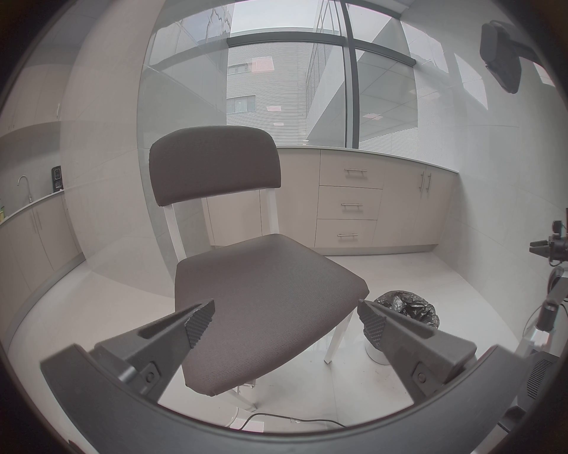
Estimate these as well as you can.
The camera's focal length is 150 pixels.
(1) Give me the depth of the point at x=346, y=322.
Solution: 35.8 cm
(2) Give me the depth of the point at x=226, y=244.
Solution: 111.9 cm
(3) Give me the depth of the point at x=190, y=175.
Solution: 35.4 cm
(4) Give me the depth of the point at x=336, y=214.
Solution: 100.1 cm
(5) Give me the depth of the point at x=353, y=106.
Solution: 106.5 cm
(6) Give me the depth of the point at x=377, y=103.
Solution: 104.3 cm
